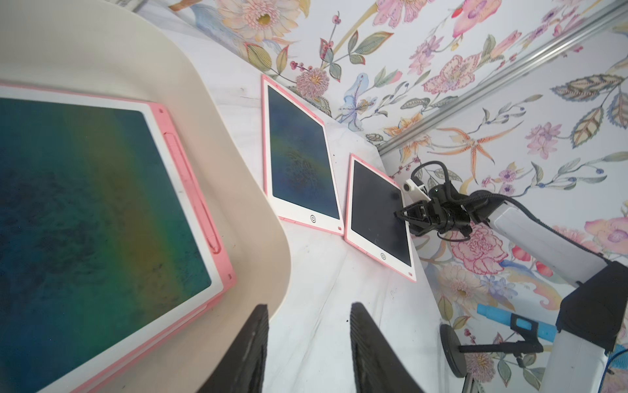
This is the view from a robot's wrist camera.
For this image, determine the depth of point (x=506, y=288). Report lengths in cm. Leave out the unit.
63.0
For this image, determine the depth of point (x=268, y=20). Report lengths in cm. Leave out the unit.
39.6
For this image, determine the depth of point (x=224, y=217). Report lengths in cm. Leave out the unit.
22.8
For this image, determine the depth of point (x=407, y=16). Report lengths in cm. Leave out the unit.
45.3
For this image, determine the depth of point (x=408, y=140). Report lengths in cm. Leave out the unit.
86.2
For this image, determine the depth of point (x=110, y=27). Report lengths in cm. Leave out the unit.
17.1
Would you say point (x=546, y=44) lies more than 38 cm from where the camera is? (yes/no)
Yes
